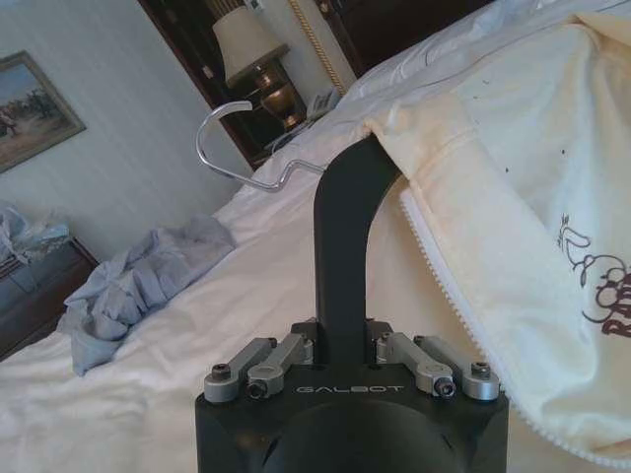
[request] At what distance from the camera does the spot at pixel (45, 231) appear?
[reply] That's 2349 mm.
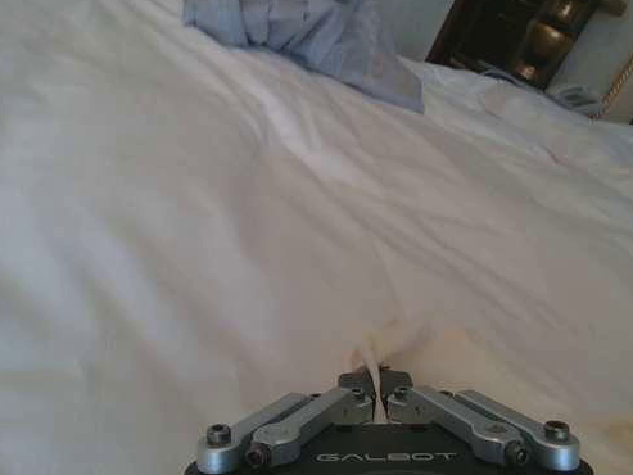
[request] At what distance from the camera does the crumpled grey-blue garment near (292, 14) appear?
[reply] That's 698 mm.
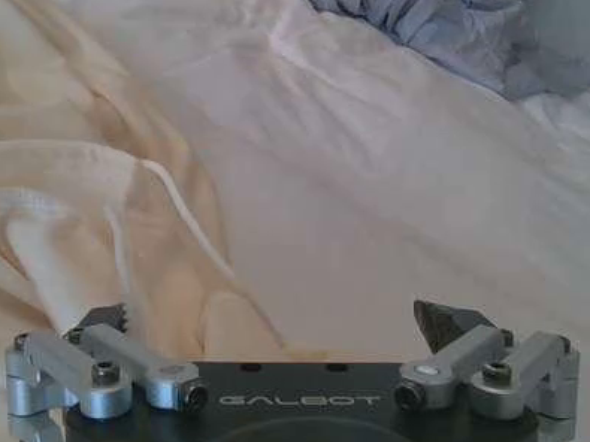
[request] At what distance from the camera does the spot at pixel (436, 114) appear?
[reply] That's 660 mm.
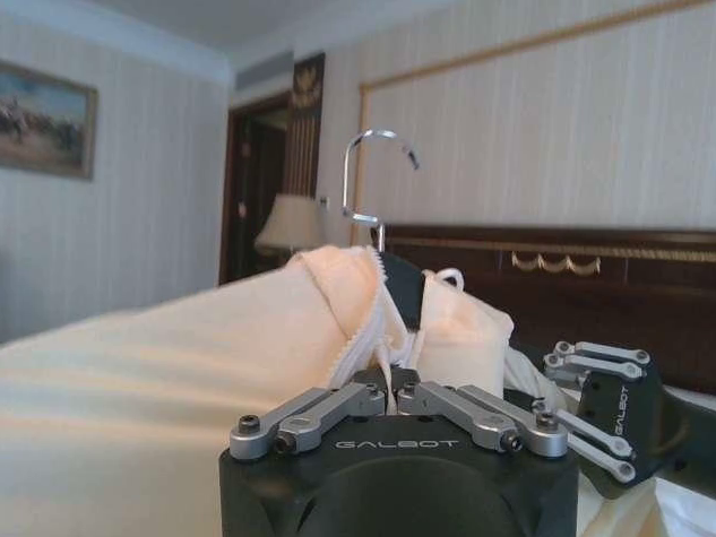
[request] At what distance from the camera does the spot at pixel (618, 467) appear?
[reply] That's 241 mm.
